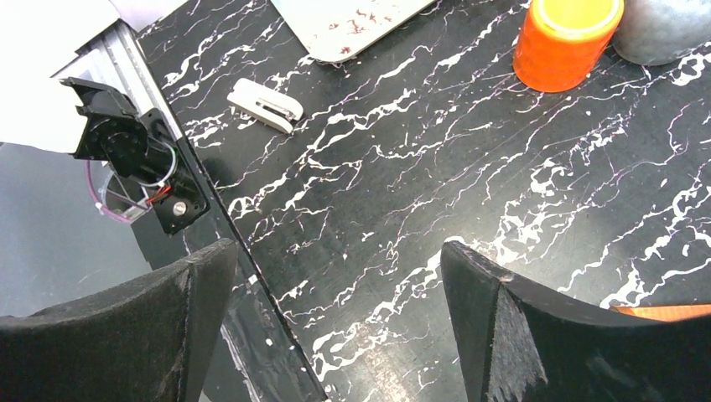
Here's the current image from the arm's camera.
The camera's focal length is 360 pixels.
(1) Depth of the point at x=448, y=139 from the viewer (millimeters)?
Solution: 429 millimeters.
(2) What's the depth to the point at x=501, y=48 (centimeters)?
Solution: 44.4 centimeters.
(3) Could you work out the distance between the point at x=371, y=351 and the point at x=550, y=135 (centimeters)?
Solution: 30.8 centimeters.
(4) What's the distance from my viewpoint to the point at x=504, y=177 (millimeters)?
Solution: 403 millimeters.
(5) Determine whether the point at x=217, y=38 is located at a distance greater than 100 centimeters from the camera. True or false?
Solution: False.
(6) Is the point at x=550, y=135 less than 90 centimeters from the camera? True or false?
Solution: True.
